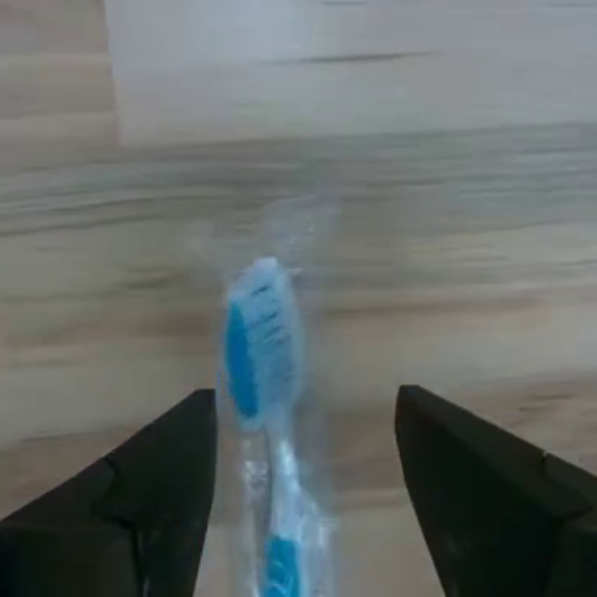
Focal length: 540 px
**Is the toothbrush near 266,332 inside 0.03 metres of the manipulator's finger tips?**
yes

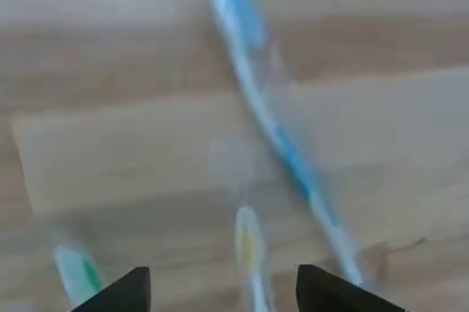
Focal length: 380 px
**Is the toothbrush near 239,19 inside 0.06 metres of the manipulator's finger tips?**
no

